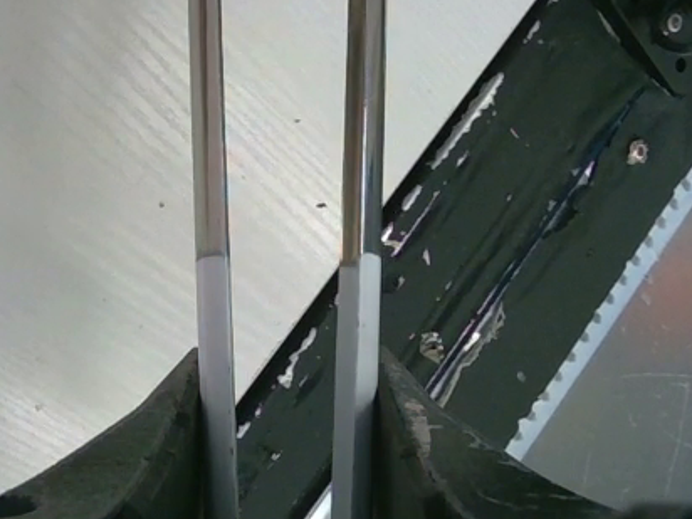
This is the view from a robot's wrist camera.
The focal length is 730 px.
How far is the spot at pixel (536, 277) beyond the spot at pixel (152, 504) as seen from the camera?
around 0.238 m
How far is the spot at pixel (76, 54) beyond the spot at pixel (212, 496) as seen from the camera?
around 0.102 m
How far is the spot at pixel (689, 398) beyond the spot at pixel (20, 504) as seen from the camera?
around 0.311 m
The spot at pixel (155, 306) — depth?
around 0.243 m
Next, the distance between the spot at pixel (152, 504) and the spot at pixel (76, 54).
around 0.175 m
